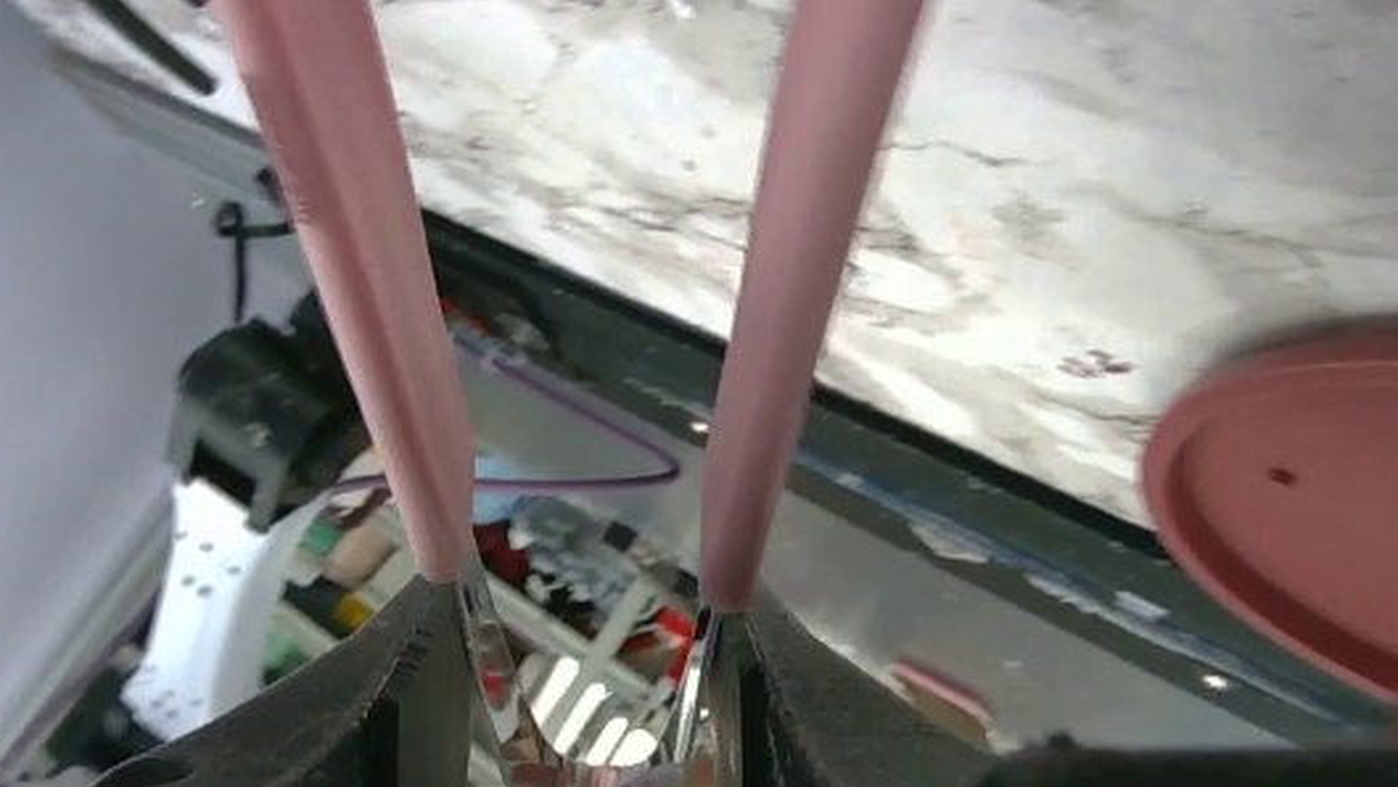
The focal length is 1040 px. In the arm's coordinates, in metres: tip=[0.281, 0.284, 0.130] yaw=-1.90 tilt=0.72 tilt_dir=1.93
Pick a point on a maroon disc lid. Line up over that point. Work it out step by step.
Maroon disc lid: at (1314, 474)
Where the gripper would land: (982, 1)
Offset right in the image: about 0.111 m
Offset up in the image: about -0.075 m
Image right, in the arm's axes = (cos(yaw), sin(yaw)) = (cos(-1.90), sin(-1.90)) = (-0.323, -0.946)
Image up, in the arm's axes = (-sin(yaw), cos(yaw)) = (0.946, -0.323)
Move = offset right * image right + offset up * image up = 0.111 * (-0.323, -0.946) + (-0.075) * (0.946, -0.323) = (-0.107, -0.081) m
New position = tip + move = (0.281, 0.284) + (-0.107, -0.081) = (0.174, 0.203) m
Length of the move = sqrt((-0.107)^2 + (-0.081)^2) = 0.134 m
Lined up before the move (within 0.02 m)? 0.134 >= 0.02, so no
